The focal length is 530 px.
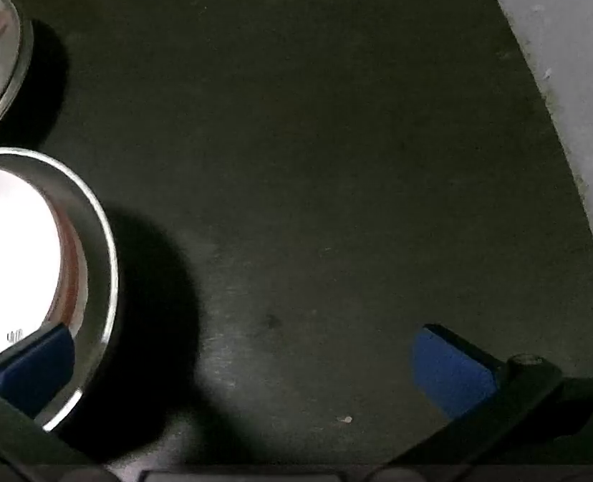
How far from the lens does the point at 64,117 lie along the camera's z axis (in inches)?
10.41

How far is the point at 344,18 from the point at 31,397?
265mm

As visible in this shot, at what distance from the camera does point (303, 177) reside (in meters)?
0.248

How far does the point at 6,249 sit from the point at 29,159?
40 mm

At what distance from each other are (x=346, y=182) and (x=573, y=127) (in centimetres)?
12.9

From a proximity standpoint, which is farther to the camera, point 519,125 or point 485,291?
point 519,125

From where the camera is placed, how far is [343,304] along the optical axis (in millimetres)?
222

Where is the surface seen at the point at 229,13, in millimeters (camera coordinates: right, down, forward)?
(-38, -135, 295)

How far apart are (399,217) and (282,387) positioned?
0.092 meters

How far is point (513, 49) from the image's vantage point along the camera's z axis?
283mm

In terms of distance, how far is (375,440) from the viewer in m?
0.199

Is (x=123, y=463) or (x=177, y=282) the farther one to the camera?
(x=177, y=282)

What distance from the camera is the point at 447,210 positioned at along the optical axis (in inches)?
9.45

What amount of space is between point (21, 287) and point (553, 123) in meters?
0.267

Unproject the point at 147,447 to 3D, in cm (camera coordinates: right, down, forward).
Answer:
(-5.8, 8.4, 19.7)

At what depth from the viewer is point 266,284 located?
22.6 cm

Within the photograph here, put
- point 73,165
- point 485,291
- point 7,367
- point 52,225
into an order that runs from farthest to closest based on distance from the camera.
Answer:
point 73,165
point 485,291
point 52,225
point 7,367

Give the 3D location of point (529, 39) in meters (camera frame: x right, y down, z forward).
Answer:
(0.142, -0.116, 0.279)

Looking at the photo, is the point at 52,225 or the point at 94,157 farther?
the point at 94,157

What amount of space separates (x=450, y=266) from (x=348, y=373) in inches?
2.58

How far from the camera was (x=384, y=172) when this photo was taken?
0.248 meters

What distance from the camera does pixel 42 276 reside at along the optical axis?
0.165 metres

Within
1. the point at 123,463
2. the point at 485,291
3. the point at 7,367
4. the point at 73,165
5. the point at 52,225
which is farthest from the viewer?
the point at 73,165
